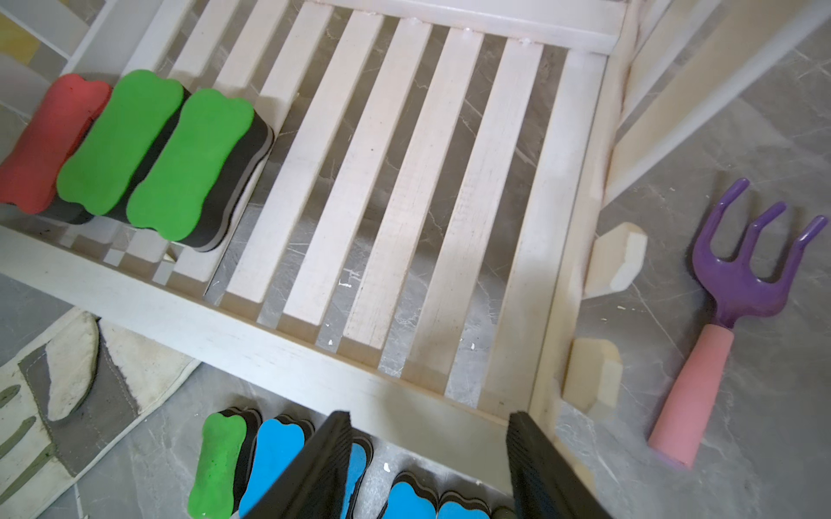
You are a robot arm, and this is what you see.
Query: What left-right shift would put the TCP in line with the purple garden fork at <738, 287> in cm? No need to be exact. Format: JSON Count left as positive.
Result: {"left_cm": -25}
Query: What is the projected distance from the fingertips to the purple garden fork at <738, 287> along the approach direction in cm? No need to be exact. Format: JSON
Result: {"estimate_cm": 14}
